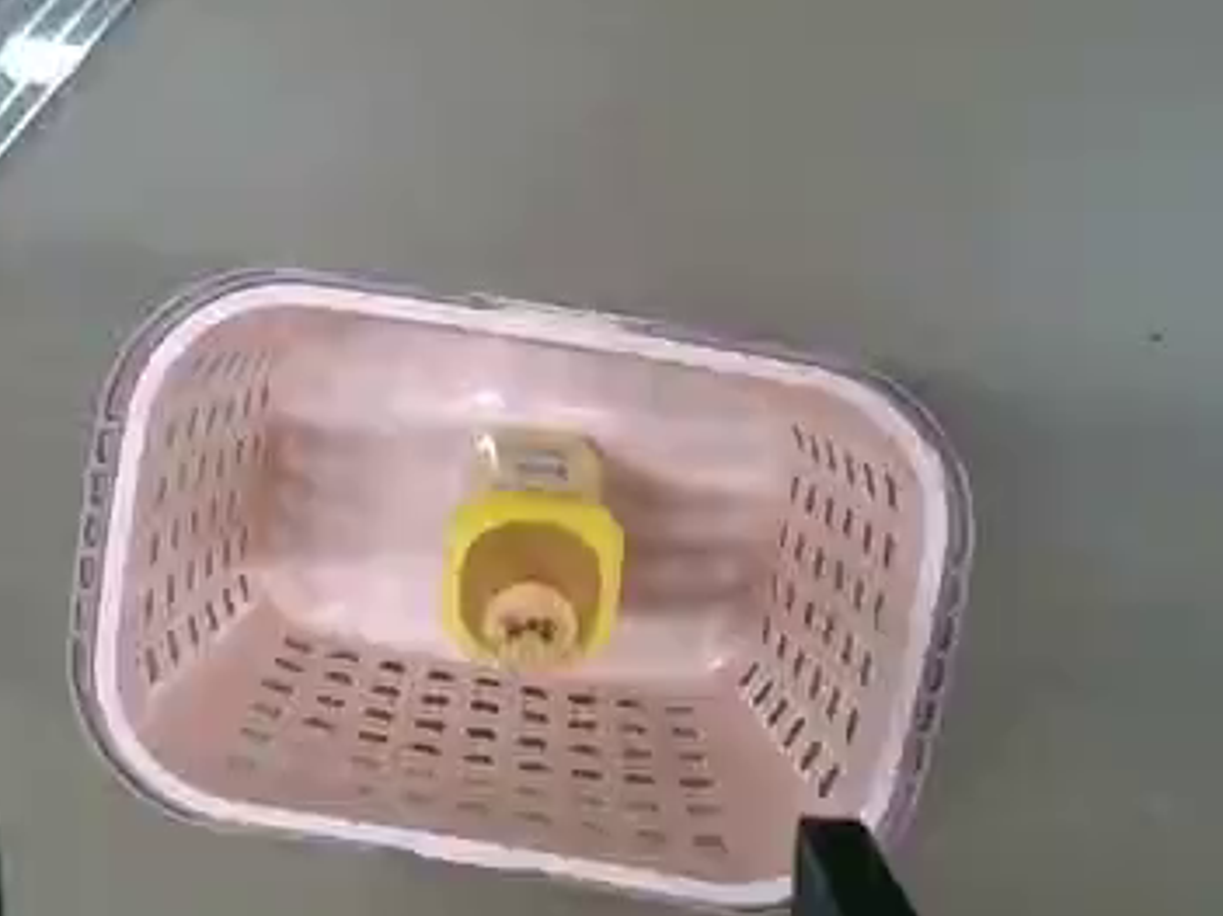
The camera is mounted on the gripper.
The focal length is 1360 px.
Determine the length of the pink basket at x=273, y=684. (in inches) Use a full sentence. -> Judging from the image, the pink basket at x=273, y=684 is about 11.7 inches long.
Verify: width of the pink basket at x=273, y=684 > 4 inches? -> Yes
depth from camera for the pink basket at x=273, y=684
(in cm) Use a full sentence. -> The depth of the pink basket at x=273, y=684 is 57.6 centimeters.
